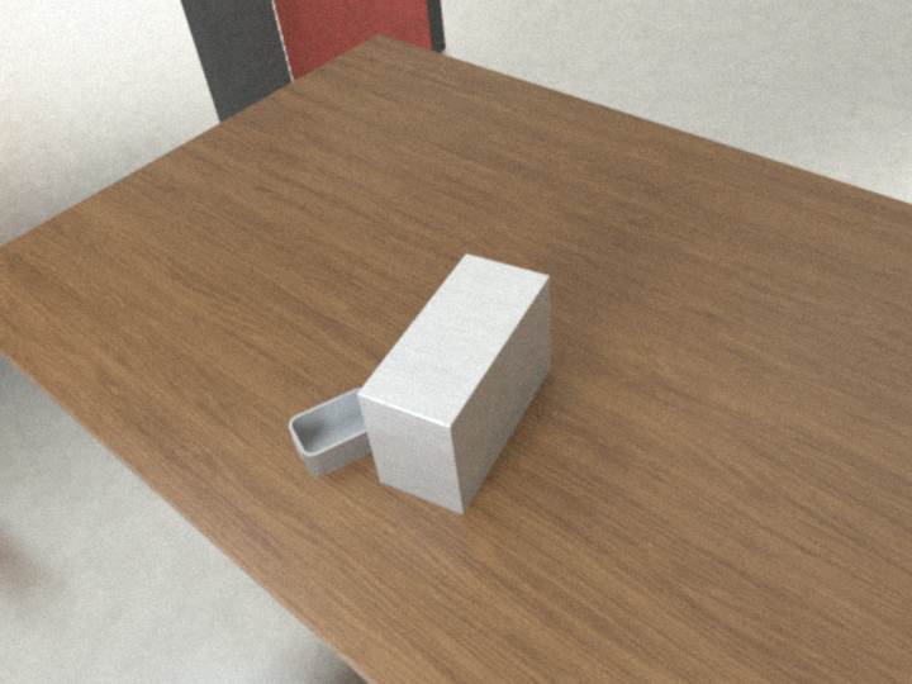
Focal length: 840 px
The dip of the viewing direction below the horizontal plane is 45 deg.
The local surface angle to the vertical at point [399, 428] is 0 deg.
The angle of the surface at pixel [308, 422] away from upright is 0 deg.
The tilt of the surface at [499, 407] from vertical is 0 deg.
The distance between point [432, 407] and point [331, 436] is 0.217 metres.
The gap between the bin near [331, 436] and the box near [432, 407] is 0.020 metres.
